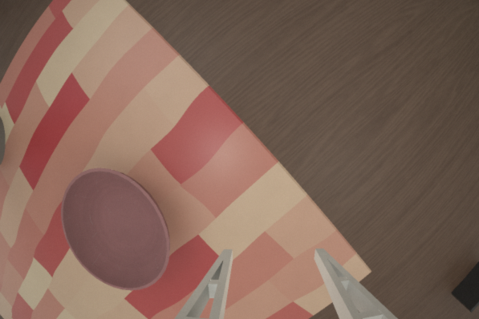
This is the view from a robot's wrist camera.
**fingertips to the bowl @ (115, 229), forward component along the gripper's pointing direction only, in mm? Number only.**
118

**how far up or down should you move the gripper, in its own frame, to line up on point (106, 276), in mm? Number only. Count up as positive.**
-90

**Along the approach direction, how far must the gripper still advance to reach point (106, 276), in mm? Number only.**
88

